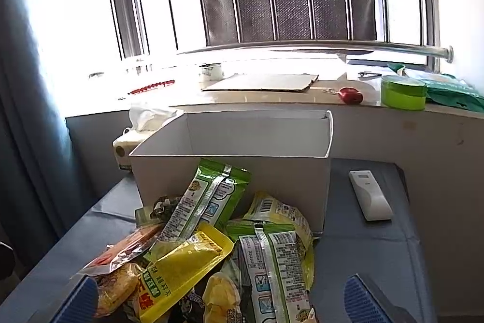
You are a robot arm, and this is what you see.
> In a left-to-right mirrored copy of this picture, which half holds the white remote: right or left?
left
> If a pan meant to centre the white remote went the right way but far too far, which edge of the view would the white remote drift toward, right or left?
left
